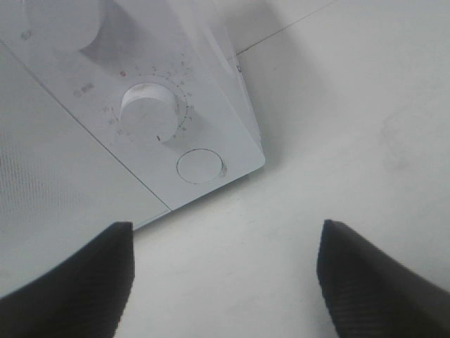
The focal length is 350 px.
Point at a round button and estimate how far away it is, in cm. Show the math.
Position in the image: (200, 166)
Edges: (178, 173), (220, 159)
Span in pixels = √((220 − 178)² + (173 − 159)²) = 44 px
Actual span ≈ 3.5 cm
Depth = focal length × actual span ÷ span in pixels = 350 × 3.5 ÷ 44 = 27.8 cm
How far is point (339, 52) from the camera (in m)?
0.367
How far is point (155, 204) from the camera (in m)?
0.292
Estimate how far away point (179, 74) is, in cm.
22.1
